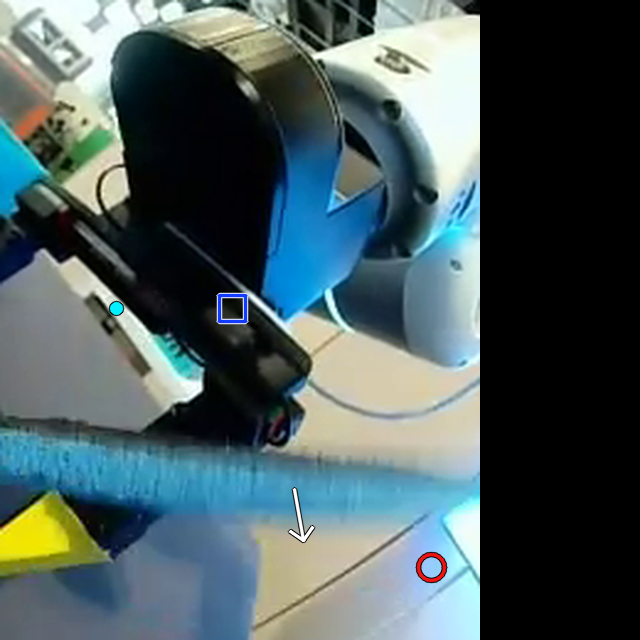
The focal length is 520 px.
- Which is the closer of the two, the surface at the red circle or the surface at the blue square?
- the surface at the blue square
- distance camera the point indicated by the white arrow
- 6.4 feet
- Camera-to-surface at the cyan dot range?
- 5.7 feet
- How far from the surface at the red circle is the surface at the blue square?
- 6.8 feet
